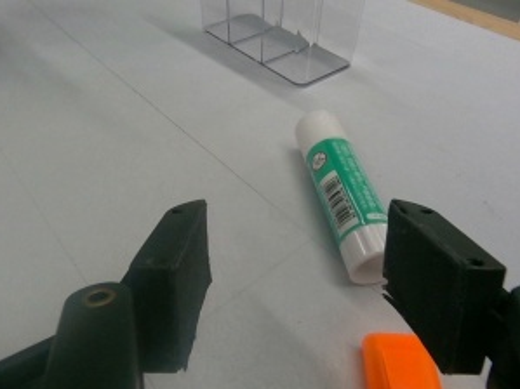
required jaw opening for the glue stick - 2.3 cm.
the glue stick range from camera - 16.6 cm.
